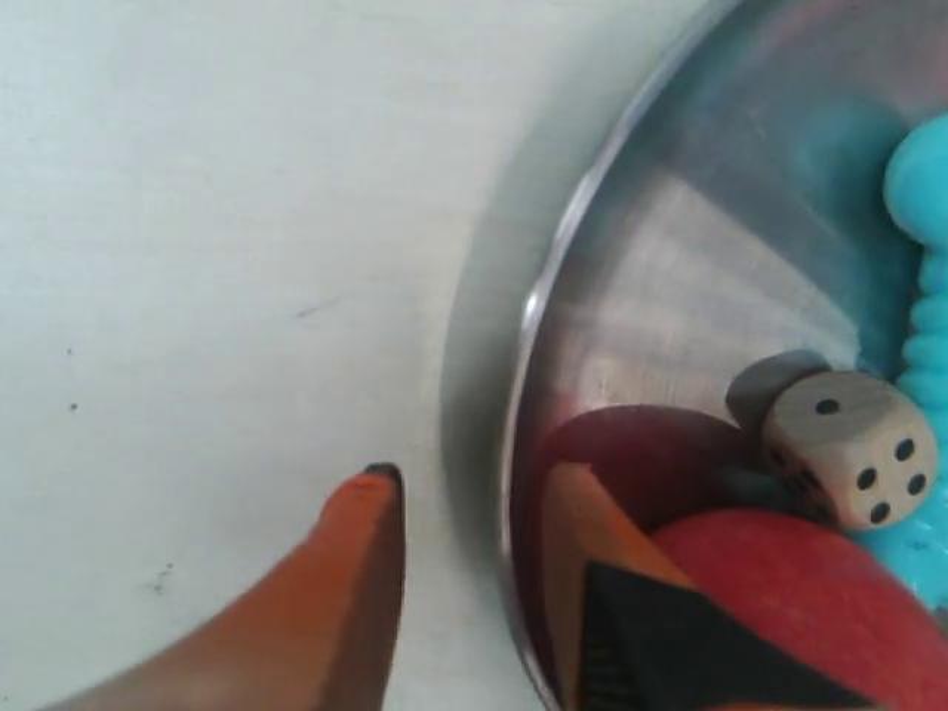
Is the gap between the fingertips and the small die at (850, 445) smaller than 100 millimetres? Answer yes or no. Yes.
